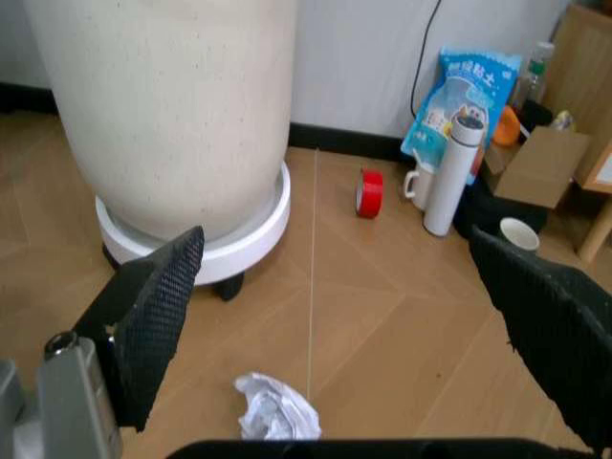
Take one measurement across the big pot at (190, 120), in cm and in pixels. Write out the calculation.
Real span ≈ 34.4 cm
Opposite edges: (61, 120), (289, 120)
Apparent span = 289 - 61 = 228 px
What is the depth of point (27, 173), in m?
0.791
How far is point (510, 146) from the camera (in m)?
0.751
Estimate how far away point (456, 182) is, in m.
0.705
